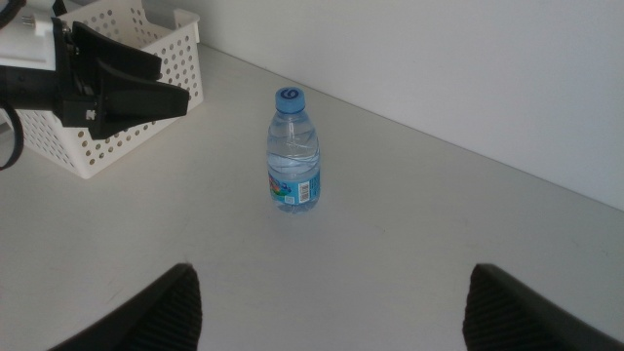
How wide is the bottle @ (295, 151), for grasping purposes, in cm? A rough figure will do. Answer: 6 cm
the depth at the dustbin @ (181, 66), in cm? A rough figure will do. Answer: 67 cm
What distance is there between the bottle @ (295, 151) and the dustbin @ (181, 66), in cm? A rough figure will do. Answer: 30 cm
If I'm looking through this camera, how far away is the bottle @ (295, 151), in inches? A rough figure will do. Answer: 19 in
